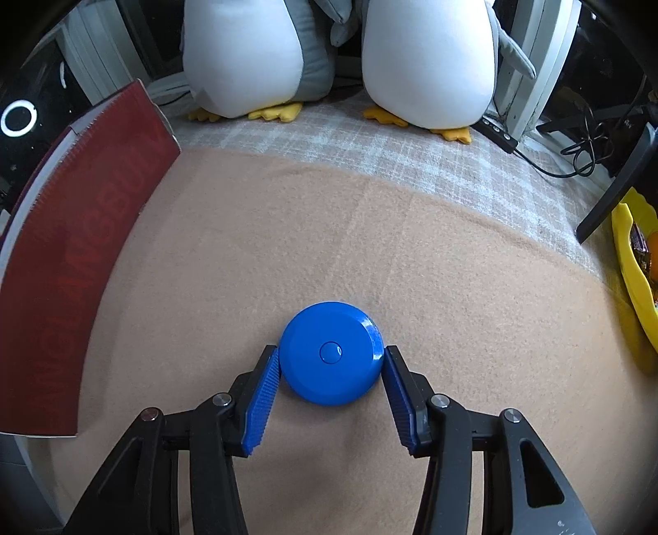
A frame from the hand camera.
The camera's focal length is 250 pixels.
### Is point (468, 137) in excess of 10cm from the lens? Return a boolean.
true

### depth of point (343, 218)
Report lengths in centimetres. No need to be exact. Reply in plain English.
Roughly 16cm.

### distance camera point (415, 275)
Report lengths in centimetres. No need to be exact. Reply in plain English.
15cm or so.

### Which of point (329, 331) or point (205, 260) is the shorter distance from the camera? Reply in plain English.
That would be point (329, 331).

